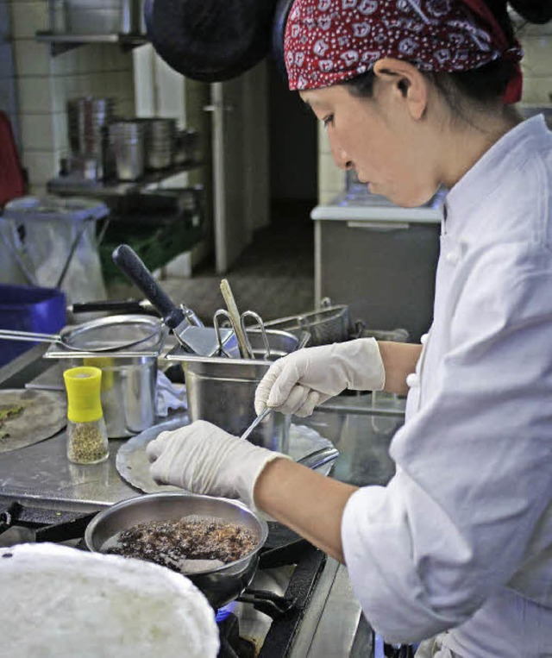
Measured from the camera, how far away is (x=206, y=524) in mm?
1325

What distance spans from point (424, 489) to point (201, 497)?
50cm

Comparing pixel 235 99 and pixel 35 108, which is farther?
pixel 235 99

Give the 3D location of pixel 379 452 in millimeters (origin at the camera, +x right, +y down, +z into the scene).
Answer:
(217, 258, 1818)

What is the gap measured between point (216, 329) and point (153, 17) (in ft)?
2.95

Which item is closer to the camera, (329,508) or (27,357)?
(329,508)

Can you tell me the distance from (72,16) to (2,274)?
181cm

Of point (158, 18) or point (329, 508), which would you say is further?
point (158, 18)

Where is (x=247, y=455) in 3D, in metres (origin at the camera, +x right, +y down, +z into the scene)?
(-0.04, 0.17, 1.16)

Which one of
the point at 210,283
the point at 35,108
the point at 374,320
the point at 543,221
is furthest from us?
the point at 210,283

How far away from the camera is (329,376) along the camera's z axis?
1.55 meters

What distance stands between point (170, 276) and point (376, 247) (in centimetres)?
335

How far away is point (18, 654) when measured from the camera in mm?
996

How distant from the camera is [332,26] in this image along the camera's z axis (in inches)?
41.0

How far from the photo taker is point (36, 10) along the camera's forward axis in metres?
5.12

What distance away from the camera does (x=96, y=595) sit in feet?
3.62

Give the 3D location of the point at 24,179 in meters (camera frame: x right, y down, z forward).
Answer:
(-1.52, -0.90, 5.27)

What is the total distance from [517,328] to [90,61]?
5357 millimetres

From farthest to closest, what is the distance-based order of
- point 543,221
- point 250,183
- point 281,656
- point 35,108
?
point 250,183 → point 35,108 → point 281,656 → point 543,221

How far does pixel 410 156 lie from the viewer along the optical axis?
3.47 ft

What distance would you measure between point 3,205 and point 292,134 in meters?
5.35

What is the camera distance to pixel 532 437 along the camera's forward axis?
35.4 inches

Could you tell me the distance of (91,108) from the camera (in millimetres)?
5180
